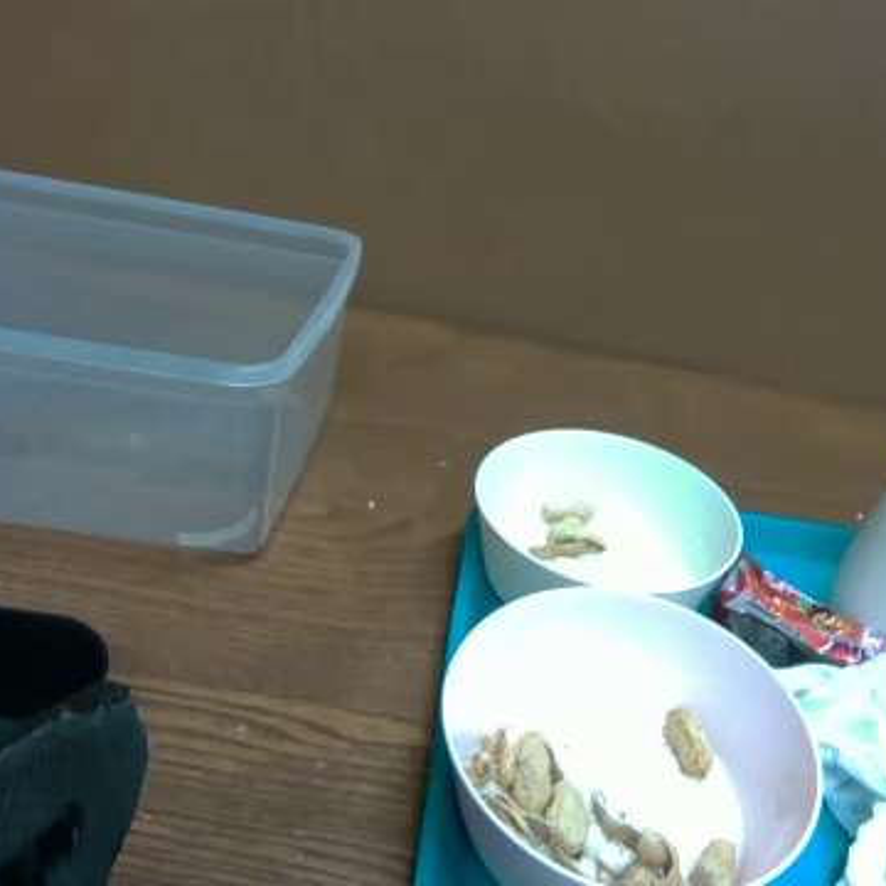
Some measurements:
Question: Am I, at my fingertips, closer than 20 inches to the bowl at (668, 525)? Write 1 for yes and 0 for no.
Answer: 1

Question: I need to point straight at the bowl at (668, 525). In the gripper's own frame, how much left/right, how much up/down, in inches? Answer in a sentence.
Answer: To center the bowl at (668, 525) on the tool axis, the gripper moves 3 inches to the right and 5 inches down.

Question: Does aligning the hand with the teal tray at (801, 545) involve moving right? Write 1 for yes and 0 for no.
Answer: 1

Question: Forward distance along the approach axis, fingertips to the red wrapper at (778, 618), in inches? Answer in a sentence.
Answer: For the fingertips to be even with the red wrapper at (778, 618), the arm must advance 8 inches.

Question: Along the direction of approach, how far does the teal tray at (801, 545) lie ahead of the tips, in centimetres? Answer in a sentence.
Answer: Measured along the approach axis, the fingertips are short of the teal tray at (801, 545) by 29 centimetres.

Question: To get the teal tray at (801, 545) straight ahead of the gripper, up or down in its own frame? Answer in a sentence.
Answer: In the tool frame, the vertical direction toward the teal tray at (801, 545) is down.

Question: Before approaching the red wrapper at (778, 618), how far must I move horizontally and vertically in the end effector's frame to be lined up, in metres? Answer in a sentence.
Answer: The sideways and vertical offset from the gripper's axis to the red wrapper at (778, 618) is 0.11 metres to the right and 0.14 metres down.

